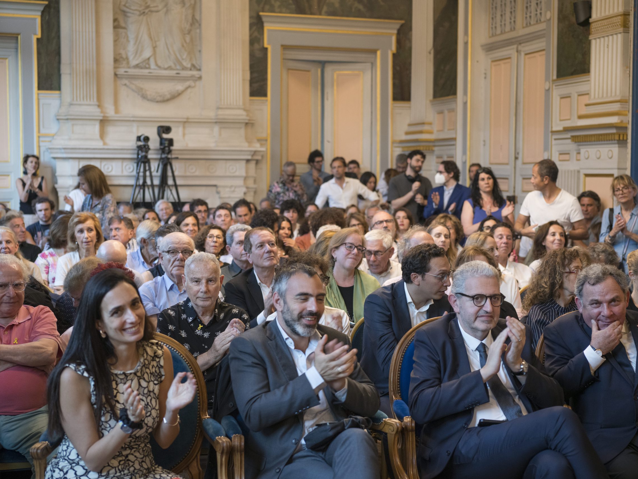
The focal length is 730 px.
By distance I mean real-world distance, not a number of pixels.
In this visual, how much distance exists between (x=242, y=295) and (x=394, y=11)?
8.68m

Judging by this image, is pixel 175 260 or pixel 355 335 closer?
pixel 355 335

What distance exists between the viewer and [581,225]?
6.16m

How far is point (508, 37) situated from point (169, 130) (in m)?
4.71

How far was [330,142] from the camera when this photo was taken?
38.9ft

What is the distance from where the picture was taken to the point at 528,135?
9189 mm

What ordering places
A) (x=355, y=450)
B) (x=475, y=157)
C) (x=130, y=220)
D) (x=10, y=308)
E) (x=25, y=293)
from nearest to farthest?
(x=355, y=450)
(x=10, y=308)
(x=25, y=293)
(x=130, y=220)
(x=475, y=157)

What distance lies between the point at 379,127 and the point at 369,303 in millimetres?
8671

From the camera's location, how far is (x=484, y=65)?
33.1 feet

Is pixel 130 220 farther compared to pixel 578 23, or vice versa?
pixel 578 23

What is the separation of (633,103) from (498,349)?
4.91 meters

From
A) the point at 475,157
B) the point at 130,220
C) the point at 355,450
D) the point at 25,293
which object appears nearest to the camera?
the point at 355,450

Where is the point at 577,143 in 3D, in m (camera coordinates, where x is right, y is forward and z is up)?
(2.81, 7.86, 1.04)

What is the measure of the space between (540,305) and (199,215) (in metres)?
4.39

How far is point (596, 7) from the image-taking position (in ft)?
23.9

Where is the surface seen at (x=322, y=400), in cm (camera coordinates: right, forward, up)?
(1, 254, -56)

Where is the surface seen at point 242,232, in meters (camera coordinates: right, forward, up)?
(-0.49, 4.65, 0.05)

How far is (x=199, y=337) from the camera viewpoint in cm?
321

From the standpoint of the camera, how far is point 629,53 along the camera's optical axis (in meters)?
6.78

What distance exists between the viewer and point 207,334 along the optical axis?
3.22 metres

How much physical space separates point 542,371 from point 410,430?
1.88ft

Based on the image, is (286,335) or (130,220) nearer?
(286,335)

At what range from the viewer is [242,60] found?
10.8 meters
